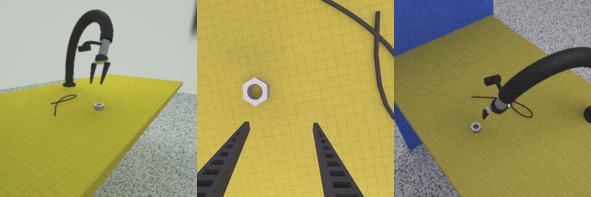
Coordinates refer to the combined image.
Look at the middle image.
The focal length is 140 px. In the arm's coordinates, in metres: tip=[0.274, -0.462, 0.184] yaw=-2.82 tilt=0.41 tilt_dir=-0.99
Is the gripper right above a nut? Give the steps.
Nut: at (249, 93)
Where the gripper would land: (292, 110)
Offset right in the image ≈ -0.068 m
Offset up in the image ≈ 0.026 m
Image right, in the arm's axes = (cos(yaw), sin(yaw)) = (cos(-2.82), sin(-2.82)) = (-0.949, -0.316)
Image up, in the arm's axes = (-sin(yaw), cos(yaw)) = (0.316, -0.949)
Move = offset right * image right + offset up * image up = -0.068 * (-0.949, -0.316) + 0.026 * (0.316, -0.949) = (0.073, -0.003) m
Target = tip + move = (0.274, -0.462) + (0.073, -0.003) = (0.347, -0.465) m
Distance to move = sqrt(0.073^2 + (-0.003)^2) = 0.073 m
Lined up (within 0.02 m)? 0.073 >= 0.02, so no
